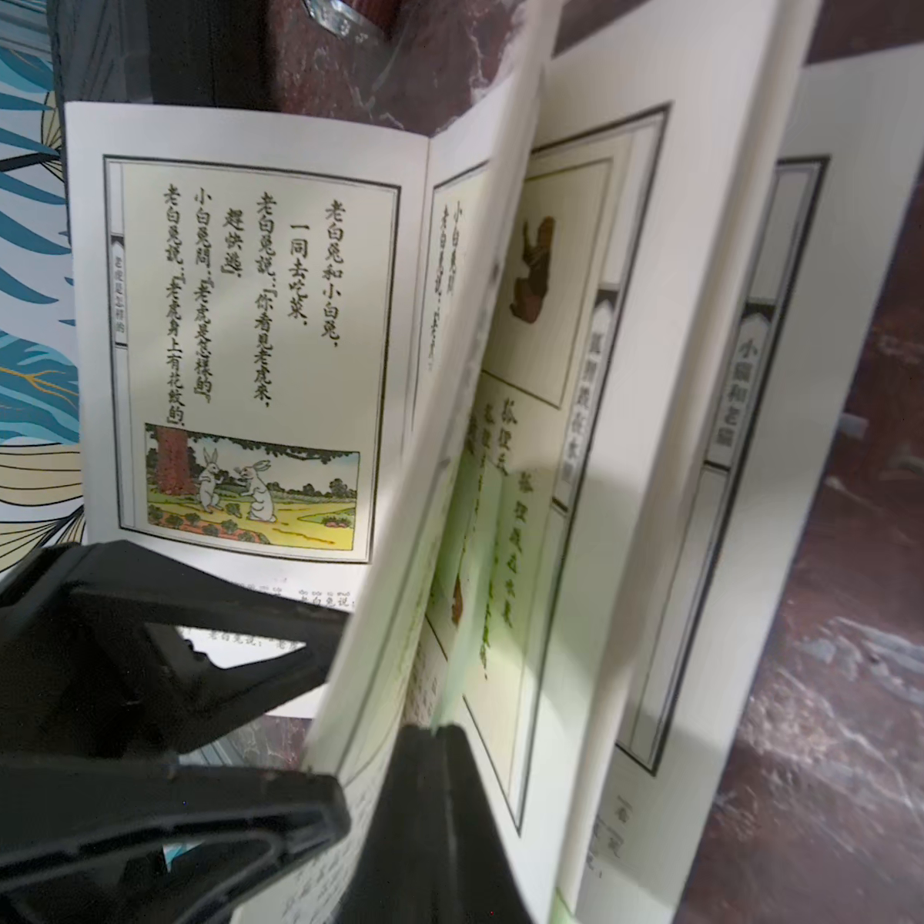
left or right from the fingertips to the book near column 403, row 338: left
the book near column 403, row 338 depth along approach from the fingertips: 5.4 in
